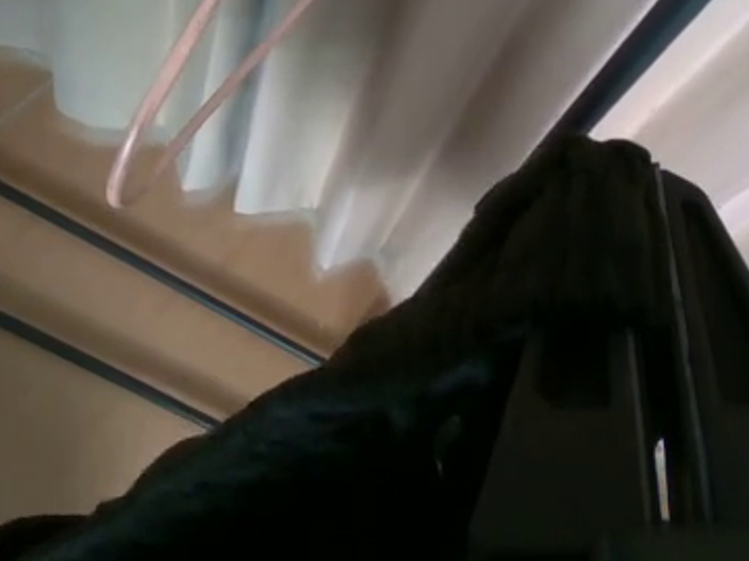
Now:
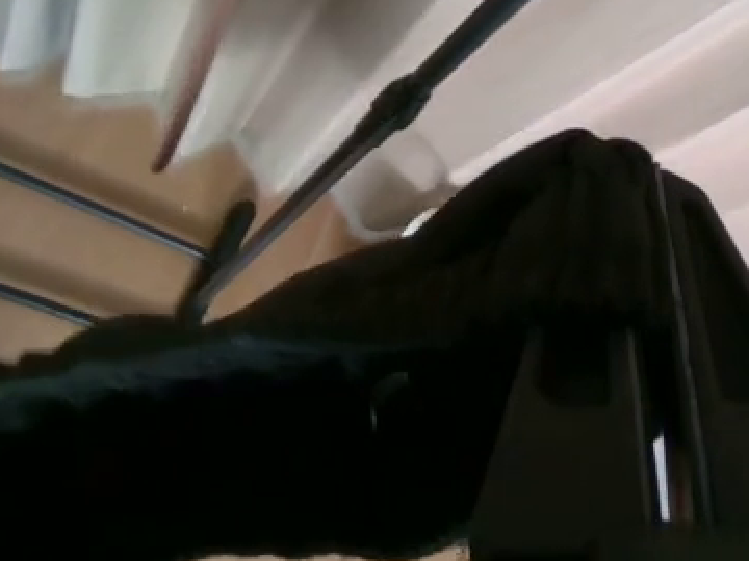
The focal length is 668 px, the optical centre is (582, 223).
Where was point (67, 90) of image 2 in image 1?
[237, 208]
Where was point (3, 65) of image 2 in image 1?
[187, 186]
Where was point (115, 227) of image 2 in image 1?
[257, 338]
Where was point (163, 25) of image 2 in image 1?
[318, 150]
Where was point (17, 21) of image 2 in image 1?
[201, 147]
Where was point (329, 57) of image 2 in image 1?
[461, 177]
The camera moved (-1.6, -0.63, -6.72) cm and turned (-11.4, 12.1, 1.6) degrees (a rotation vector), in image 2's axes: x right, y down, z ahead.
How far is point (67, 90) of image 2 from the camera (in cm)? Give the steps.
Same point in image 1: (237, 208)
Lens distortion: too large to triangulate
Estimated depth ≈ 103.8 cm
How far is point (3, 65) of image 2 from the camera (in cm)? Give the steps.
Same point in image 1: (187, 186)
Lens distortion: too large to triangulate
Estimated depth ≈ 100.7 cm
